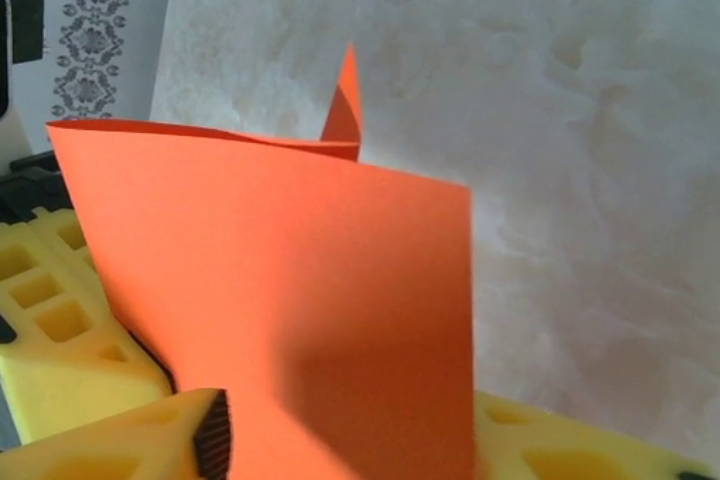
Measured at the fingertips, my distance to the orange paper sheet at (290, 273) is 3 cm.
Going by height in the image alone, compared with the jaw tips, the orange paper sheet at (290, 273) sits higher.
